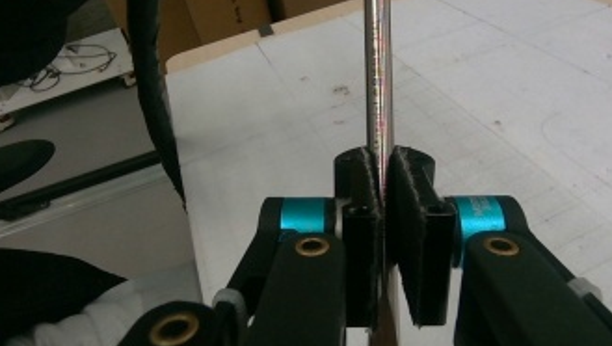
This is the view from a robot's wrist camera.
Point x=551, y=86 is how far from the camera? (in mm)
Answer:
347 mm
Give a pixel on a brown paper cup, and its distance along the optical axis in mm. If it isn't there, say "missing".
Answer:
missing
